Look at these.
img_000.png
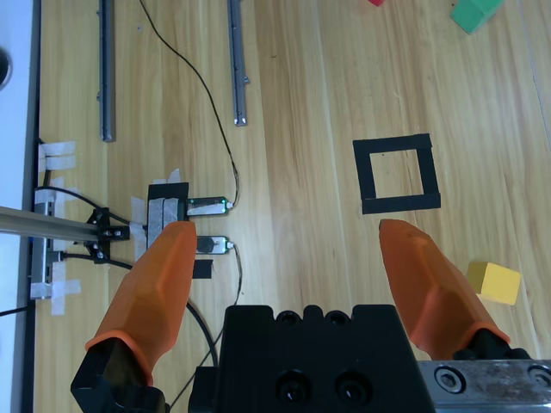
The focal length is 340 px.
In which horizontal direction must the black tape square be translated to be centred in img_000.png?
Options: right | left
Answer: left
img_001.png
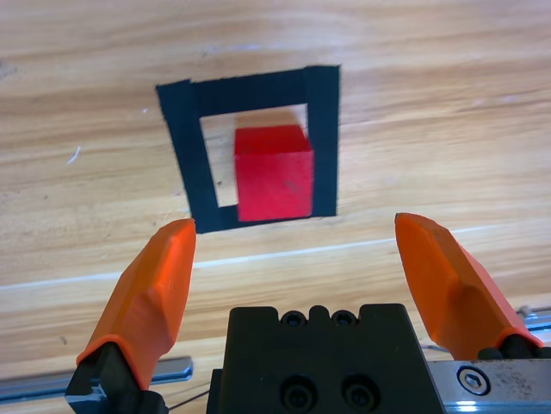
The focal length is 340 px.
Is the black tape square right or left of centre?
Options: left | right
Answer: left
